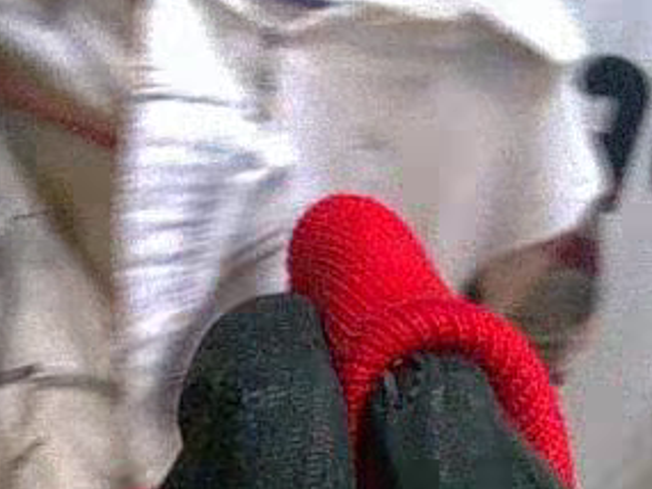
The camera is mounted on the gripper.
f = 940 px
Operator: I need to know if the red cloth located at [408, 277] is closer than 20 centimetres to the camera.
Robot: Yes
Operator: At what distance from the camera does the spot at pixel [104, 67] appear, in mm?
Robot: 363 millimetres
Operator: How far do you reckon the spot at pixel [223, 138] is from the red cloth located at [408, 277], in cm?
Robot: 21.3 centimetres
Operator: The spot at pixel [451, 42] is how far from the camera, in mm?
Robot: 408 millimetres
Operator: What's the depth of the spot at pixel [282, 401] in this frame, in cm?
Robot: 6.9 centimetres
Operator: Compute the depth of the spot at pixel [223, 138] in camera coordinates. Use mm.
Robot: 294 millimetres
